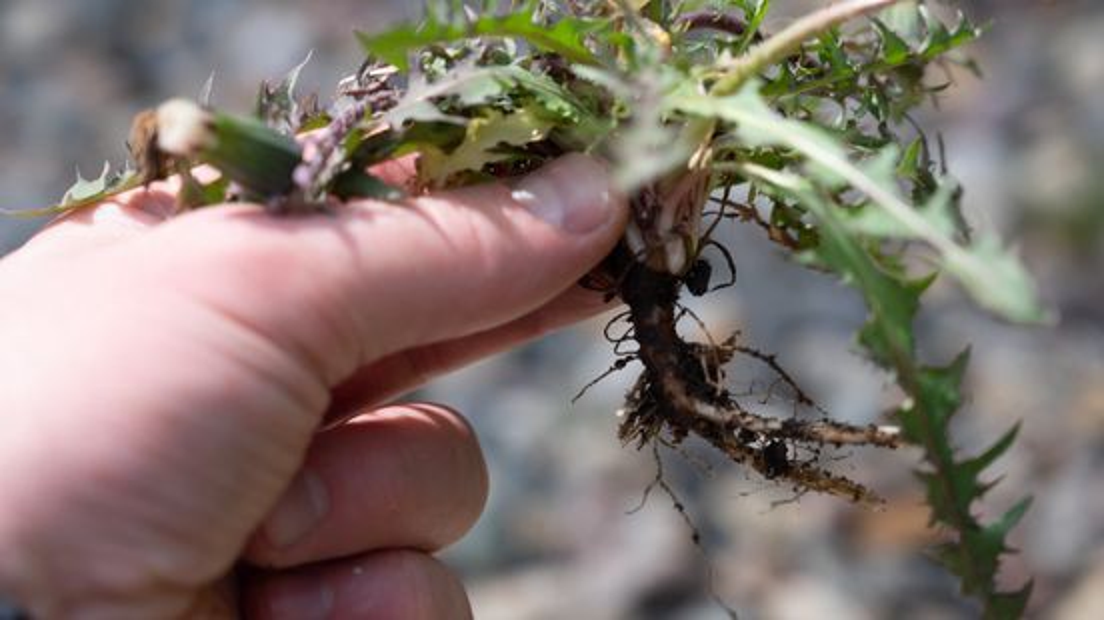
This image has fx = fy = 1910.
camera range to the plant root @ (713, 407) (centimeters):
28
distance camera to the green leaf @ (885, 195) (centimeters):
24
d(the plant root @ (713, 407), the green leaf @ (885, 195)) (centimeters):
5
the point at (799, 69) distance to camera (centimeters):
28
